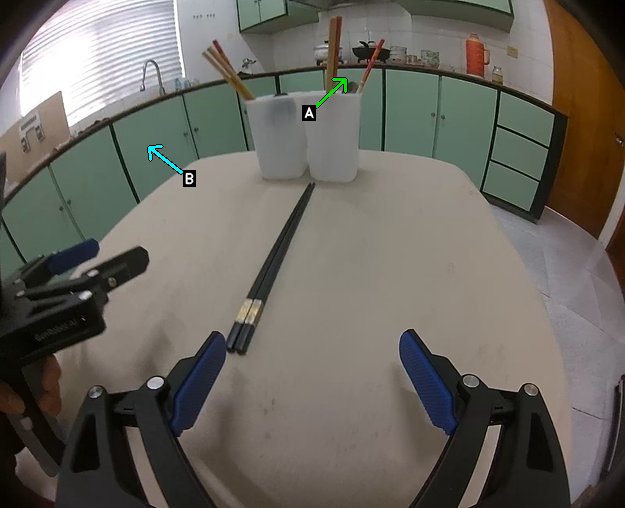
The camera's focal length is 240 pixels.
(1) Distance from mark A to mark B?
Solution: 134.9 centimetres.
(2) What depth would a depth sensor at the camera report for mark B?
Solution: 105.1 centimetres.
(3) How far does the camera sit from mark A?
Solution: 127.5 centimetres.
